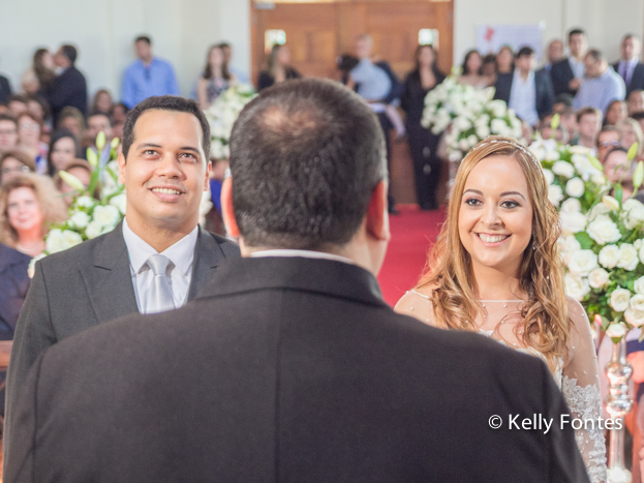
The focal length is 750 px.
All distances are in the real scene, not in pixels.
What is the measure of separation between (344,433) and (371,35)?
10970 mm

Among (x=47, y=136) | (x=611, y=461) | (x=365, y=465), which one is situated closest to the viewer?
(x=365, y=465)

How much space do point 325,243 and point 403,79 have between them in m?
10.7

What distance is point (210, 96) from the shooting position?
405 inches

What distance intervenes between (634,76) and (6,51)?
865 cm

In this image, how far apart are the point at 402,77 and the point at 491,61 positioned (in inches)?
66.3

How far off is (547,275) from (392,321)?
1.49 meters

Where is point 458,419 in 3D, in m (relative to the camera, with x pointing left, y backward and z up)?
(-0.18, -0.97, -0.23)

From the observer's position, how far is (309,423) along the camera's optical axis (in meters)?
0.96

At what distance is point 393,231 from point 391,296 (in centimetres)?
279

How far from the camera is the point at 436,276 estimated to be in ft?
8.15

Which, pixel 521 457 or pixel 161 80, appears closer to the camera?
pixel 521 457

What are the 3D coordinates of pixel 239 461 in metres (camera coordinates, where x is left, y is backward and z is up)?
(0.11, -0.96, -0.28)

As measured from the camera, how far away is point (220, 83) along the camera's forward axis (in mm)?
10257

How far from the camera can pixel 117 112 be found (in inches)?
378

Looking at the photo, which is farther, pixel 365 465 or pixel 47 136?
pixel 47 136

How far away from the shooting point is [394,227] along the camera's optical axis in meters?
8.84

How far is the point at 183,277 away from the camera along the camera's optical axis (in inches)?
82.5

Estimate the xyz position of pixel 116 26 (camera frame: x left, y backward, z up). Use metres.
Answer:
(2.92, -10.66, 3.05)

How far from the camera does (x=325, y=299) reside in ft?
3.27

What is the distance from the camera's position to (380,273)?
22.2 feet

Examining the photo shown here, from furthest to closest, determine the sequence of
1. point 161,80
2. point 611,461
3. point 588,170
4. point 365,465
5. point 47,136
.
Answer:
1. point 161,80
2. point 47,136
3. point 588,170
4. point 611,461
5. point 365,465

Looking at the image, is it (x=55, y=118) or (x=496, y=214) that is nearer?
(x=496, y=214)
